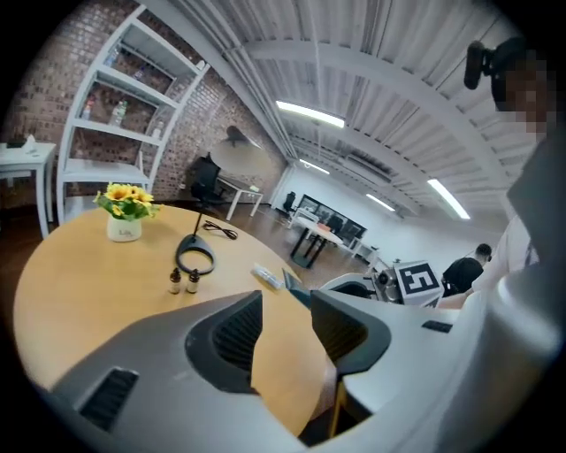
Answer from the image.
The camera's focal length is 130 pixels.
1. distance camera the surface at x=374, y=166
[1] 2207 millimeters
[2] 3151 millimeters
[2] 3151 millimeters
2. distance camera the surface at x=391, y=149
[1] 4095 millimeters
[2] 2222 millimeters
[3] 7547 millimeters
[2] 2222 millimeters
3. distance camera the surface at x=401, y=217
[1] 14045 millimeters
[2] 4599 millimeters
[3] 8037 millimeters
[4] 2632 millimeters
[2] 4599 millimeters
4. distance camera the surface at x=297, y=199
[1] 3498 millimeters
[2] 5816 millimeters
[2] 5816 millimeters
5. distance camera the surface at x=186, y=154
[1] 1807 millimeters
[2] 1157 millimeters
[1] 1807 millimeters
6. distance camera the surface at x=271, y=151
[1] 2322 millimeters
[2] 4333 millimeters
[2] 4333 millimeters
